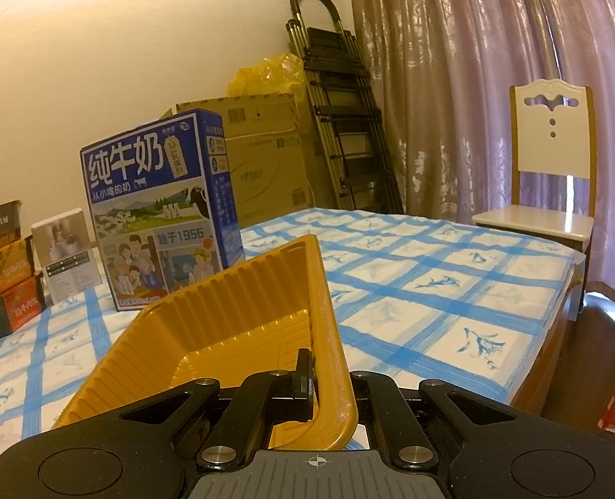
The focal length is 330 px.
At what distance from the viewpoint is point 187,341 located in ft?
1.010

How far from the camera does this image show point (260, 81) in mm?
1218

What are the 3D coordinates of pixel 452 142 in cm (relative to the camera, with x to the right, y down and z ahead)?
(69.7, -53.4, 146.4)

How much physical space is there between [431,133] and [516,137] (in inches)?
19.50

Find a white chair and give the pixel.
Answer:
(551, 169)

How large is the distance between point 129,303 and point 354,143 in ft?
4.720

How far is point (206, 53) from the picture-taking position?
4.192 feet

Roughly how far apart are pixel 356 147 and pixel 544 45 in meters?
1.080

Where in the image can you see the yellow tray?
[228,326]

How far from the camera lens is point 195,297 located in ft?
0.997

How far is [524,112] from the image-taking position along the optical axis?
3.437 feet

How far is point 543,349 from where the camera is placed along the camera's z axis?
25.9 centimetres

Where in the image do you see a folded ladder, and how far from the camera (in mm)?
(340, 116), 1583 mm

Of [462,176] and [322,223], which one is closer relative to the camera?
[322,223]

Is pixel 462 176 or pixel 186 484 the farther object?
pixel 462 176

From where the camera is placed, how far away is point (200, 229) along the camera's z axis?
44.2 centimetres

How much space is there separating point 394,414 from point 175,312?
281 mm

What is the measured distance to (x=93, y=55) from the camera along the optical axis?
0.985 metres

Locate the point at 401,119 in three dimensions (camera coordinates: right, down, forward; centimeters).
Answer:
(49.2, -70.4, 165.0)

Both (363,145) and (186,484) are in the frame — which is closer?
(186,484)
